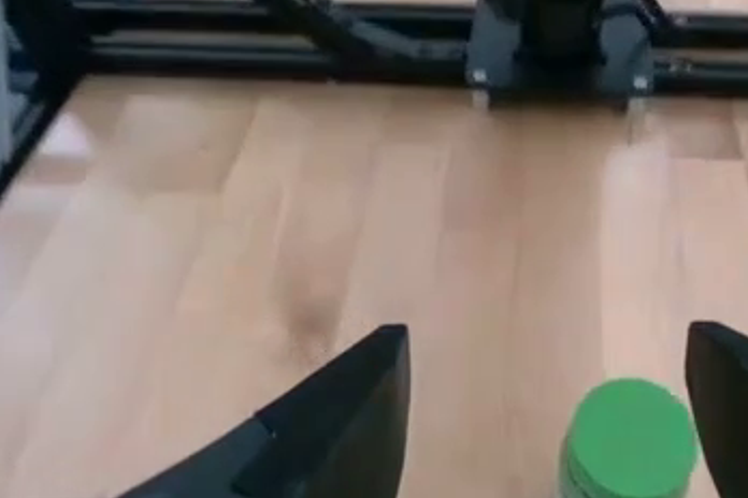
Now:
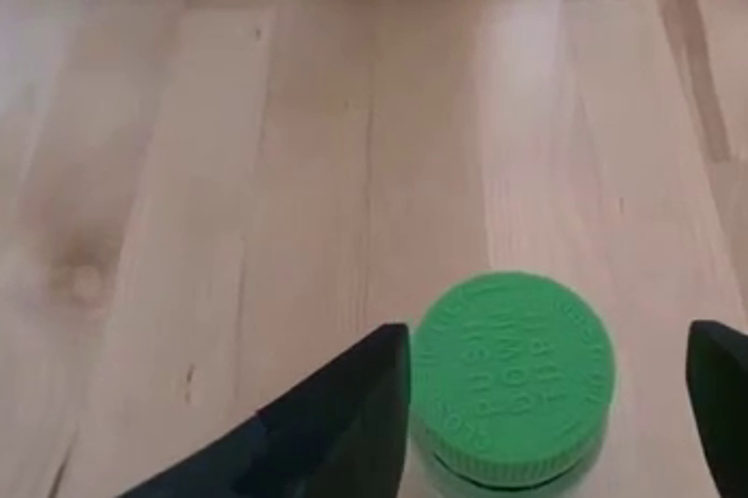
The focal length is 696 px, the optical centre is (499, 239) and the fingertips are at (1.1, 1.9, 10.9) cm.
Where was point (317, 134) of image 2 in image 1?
[478, 248]
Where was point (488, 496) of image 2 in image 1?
out of view
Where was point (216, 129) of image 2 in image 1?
[405, 238]
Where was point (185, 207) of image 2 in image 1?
[383, 296]
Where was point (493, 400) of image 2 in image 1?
[611, 450]
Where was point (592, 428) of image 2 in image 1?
[677, 487]
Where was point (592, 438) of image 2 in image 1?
[675, 495]
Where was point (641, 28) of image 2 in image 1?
[730, 185]
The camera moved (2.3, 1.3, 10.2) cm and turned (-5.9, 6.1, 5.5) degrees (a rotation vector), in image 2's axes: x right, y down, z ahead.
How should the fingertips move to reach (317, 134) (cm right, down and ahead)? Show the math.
In image 1: (478, 248)
Lens distortion: small
Without the rotation = (478, 248) rotated by (5.9, -6.1, -5.5) degrees = (401, 182)
Parallax in x = 401 − 317 = 84 px
Pixels from centre = 401 − 499 = -98 px
Depth = (focal length × move right − pixels from centre × move ahead) ÷ parallax = (696 × 2.3 − (-98) × 10.2) ÷ 84 = (1600.8 − (-999.6)) ÷ 84 = 2600.4 ÷ 84 = 31.0 cm
Right of the camera = (x − centre x) × depth ÷ focal length = (317 − 499) × 31.0 ÷ 696 = -8.1 cm
Down from the camera = (y − centre y) × depth ÷ focal length = (134 − 239) × 31.0 ÷ 696 = -4.7 cm
From the fingertips = (right, down, depth) − fingertips = (-8.1, -4.7, 31.0) − (1.1, 1.9, 10.9) = (-9.2, -6.6, 20.1) cm
Between the fingers? no
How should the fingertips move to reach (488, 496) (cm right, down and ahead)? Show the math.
In image 1: out of view, so can't triangulate
Estimated depth ≈ 15.6 cm
Right of the camera = (x − centre x) × depth ÷ focal length = (488 − 499) × 15.6 ÷ 696 = -0.2 cm
Down from the camera = (y − centre y) × depth ÷ focal length = (496 − 239) × 15.6 ÷ 696 = 5.8 cm
From the fingertips = (right, down, depth) − fingertips = (-0.2, 5.8, 15.6) − (1.1, 1.9, 10.9) = (-1.3, 3.9, 4.7) cm
Between the fingers? no
